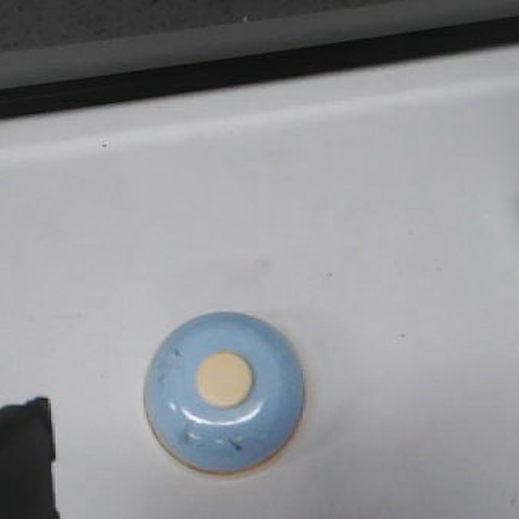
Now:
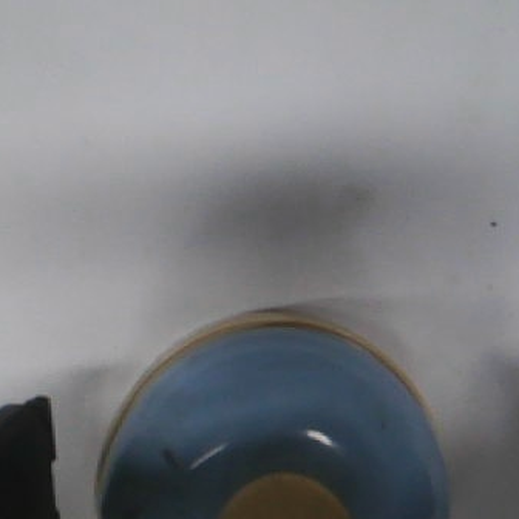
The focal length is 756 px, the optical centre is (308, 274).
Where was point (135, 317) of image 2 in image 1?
[157, 322]
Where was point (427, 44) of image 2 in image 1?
[294, 194]
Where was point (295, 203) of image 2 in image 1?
[234, 267]
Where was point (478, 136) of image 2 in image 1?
[321, 234]
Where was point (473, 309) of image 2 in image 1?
[322, 314]
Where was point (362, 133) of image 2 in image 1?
[265, 235]
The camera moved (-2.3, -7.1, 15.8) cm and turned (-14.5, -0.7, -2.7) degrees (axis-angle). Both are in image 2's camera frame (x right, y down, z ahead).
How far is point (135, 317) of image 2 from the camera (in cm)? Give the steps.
Match in image 1: (157, 322)
Lens distortion: small
Without the rotation = (157, 322) rotated by (14.5, 0.7, 2.7) degrees = (167, 122)
Shift in y = 122 − 317 = -195 px
Pixels from centre = 122 − 274 = -152 px
Depth = (focal length × move down − pixels from centre × move ahead) / shift = (756 × (-7.1) − (-152) × 15.8) / (-195) = (-5367.6 − (-2401.6)) / (-195) = -2966 / (-195) = 15.2 cm
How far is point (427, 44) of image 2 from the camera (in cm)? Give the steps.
Match in image 1: (294, 194)
Lens distortion: small
Without the rotation = (294, 194) rotated by (14.5, 0.7, 2.7) degrees = (311, -10)
Shift in x = 311 − 427 = -116 px
Pixels from centre = 311 − 308 = 3 px
Depth = (focal length × move right − pixels from centre × move ahead) / shift = (756 × (-2.3) − 3 × 15.8) / (-116) = (-1738.8 − 47.4) / (-116) = -1786.2 / (-116) = 15.4 cm
